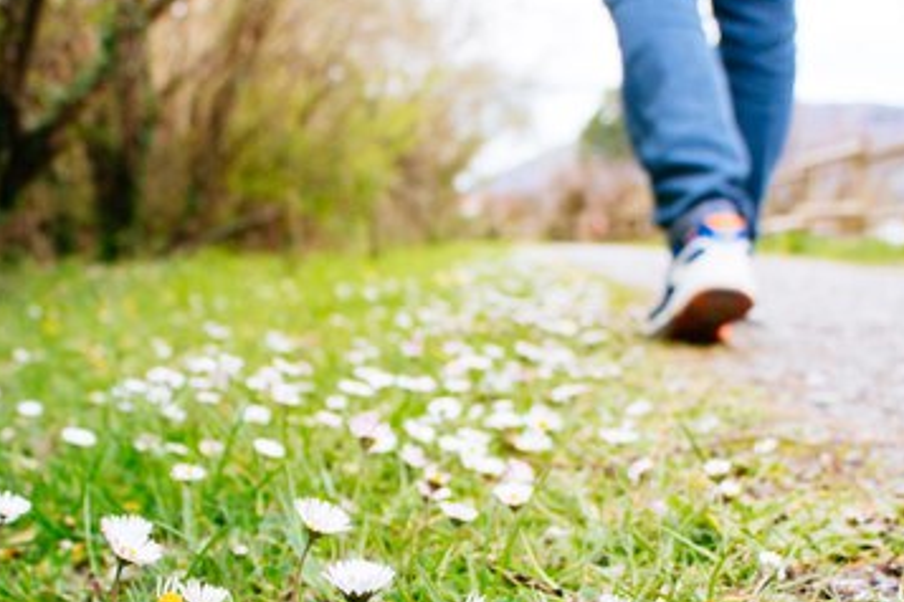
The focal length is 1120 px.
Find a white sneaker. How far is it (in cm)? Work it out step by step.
Pixel: (707, 284)
Edge pixels: (677, 340), (740, 218)
Size in the image = sqrt((740 - 677)^2 + (340 - 218)^2) = 137 px
True size: about 21.0 cm
Distance from the camera = focal length * true size / size in the image = 1120 * 21.0 / 137 = 171.7 cm
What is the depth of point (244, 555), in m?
1.124
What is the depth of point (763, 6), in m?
1.890
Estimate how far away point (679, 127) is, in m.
1.728
